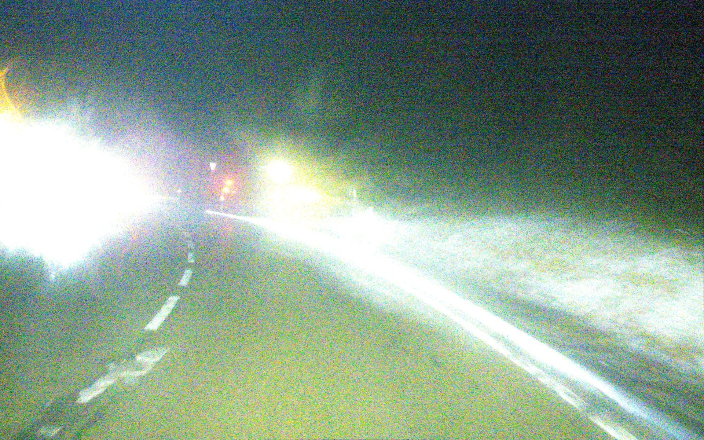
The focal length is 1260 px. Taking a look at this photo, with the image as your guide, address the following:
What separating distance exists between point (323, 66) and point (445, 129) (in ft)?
35.1

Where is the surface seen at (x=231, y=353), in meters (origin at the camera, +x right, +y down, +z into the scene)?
(-1.12, 1.29, 11.89)

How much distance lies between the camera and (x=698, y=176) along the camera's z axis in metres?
20.6

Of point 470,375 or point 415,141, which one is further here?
point 415,141

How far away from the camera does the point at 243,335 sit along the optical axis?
13.4 metres

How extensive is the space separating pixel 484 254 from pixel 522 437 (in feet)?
64.1

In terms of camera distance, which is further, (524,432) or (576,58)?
(576,58)

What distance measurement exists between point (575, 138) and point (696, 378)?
69.8ft

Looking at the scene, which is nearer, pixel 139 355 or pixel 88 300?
pixel 139 355

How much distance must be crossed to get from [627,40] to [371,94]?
78.2 ft

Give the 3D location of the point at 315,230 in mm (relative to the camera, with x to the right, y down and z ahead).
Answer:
(-1428, 630, 51793)

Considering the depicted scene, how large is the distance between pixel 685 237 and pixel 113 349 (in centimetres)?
1145

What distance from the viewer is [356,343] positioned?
13.0 meters

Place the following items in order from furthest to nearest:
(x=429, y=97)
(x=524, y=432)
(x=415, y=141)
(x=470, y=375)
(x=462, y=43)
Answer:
(x=415, y=141), (x=429, y=97), (x=462, y=43), (x=470, y=375), (x=524, y=432)

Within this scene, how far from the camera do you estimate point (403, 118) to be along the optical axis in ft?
169

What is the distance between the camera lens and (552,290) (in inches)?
759

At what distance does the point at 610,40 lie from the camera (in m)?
28.7

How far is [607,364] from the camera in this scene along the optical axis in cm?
1136

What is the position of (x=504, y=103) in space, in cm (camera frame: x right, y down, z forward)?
(494, -353, 4003)

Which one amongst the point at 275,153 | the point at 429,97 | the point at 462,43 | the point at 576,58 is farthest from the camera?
the point at 275,153

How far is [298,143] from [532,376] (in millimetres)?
46964

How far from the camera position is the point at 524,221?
30075 mm

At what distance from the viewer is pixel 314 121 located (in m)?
51.7
